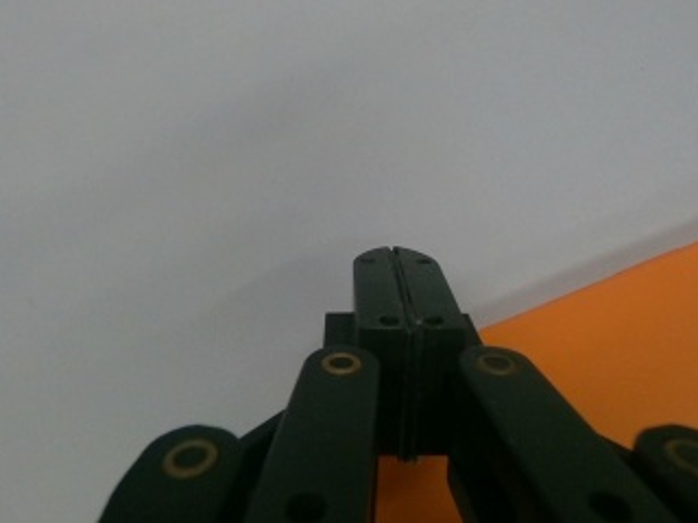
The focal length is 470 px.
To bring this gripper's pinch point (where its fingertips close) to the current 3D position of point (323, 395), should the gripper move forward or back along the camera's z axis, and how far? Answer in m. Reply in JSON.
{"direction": "back", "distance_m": 0.053}

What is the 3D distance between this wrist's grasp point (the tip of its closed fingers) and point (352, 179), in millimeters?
37

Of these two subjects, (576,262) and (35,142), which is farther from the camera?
(35,142)

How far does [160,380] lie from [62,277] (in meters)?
0.041

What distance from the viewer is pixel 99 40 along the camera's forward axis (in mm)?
159

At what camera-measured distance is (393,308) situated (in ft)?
0.252

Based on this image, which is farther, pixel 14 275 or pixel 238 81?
pixel 238 81

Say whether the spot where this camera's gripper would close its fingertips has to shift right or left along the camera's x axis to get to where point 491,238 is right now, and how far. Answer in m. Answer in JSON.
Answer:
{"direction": "right", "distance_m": 0.029}

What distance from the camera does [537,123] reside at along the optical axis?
5.49 inches

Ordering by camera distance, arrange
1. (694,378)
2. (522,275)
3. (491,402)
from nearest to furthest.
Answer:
(491,402) → (694,378) → (522,275)

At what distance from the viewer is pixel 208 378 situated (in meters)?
0.114

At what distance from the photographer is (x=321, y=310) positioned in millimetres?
119

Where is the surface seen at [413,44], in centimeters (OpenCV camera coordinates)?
(2.1, -7.1, 15.3)

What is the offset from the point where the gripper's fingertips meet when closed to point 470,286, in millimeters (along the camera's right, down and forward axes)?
(22, 0, 8)

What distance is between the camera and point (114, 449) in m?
0.108

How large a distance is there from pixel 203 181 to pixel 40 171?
0.167ft

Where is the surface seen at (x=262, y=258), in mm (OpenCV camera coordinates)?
(-23, -1, 125)

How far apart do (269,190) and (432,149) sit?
4.9cm

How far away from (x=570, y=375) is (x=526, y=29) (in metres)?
0.116

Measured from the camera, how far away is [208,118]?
0.144m

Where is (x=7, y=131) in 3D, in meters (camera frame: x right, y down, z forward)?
(-0.107, -0.041, 0.145)

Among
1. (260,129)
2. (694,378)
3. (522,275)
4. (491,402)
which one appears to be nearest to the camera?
(491,402)

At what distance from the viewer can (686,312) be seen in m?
0.096

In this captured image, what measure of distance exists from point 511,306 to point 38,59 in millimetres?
170

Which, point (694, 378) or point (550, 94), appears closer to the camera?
point (694, 378)

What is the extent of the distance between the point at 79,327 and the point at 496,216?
4.45 inches

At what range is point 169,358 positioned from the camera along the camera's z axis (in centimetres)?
11.6
